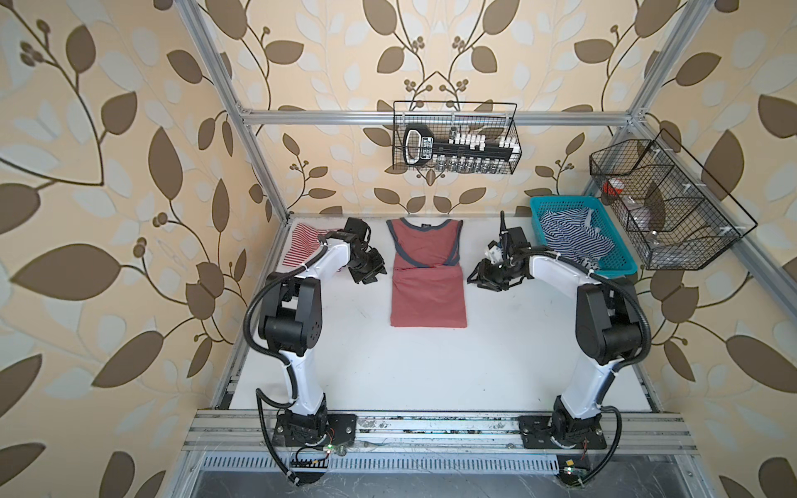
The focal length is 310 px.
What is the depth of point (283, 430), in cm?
75.0
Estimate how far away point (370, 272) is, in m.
0.87
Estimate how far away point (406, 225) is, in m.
1.19
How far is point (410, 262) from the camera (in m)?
1.07
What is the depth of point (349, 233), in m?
0.80
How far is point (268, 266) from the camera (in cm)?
113.8
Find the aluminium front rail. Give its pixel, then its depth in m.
(240, 431), 0.770 m
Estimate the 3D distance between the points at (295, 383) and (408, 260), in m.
0.58
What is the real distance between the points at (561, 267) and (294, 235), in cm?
88.0
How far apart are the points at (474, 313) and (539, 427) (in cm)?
33.9
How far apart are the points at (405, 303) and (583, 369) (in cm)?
51.2
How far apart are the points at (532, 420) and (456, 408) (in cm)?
18.9
